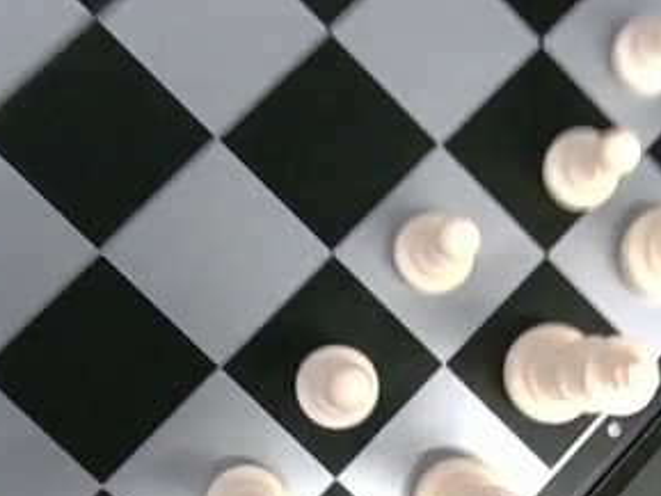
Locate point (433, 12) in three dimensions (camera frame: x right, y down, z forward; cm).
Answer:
(2.1, -4.7, 18.9)

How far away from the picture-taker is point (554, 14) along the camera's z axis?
19.3cm

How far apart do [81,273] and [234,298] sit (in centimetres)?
2.9

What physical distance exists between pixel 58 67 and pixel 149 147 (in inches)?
0.88

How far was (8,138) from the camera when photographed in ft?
0.573

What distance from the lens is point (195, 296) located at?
175 millimetres

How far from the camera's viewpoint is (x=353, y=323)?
177mm

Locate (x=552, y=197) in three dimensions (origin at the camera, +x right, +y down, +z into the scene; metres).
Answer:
(0.046, -0.010, 0.187)

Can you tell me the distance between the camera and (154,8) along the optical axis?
0.182m

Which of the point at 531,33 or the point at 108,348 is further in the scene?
the point at 531,33

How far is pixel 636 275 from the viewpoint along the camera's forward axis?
0.183m

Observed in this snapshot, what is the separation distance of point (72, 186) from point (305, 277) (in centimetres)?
4.7

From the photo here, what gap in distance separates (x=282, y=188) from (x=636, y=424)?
0.088m

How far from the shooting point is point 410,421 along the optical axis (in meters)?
0.176

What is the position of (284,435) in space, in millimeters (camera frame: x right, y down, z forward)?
(-9, 37, 173)

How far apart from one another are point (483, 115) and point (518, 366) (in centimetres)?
5.2

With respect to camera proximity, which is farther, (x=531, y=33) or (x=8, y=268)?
(x=531, y=33)

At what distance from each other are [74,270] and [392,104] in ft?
0.231

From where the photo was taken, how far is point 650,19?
0.188 meters

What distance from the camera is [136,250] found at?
6.87 inches
